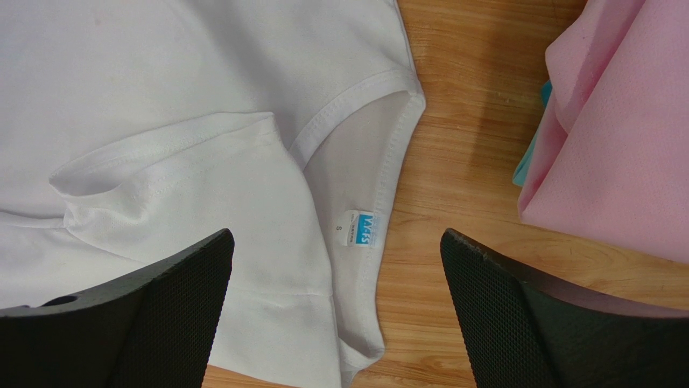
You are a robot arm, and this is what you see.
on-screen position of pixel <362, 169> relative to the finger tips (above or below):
above
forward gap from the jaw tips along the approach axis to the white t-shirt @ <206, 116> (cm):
10.4
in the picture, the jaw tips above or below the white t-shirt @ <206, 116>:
below
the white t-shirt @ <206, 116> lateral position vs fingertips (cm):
left: 8.8
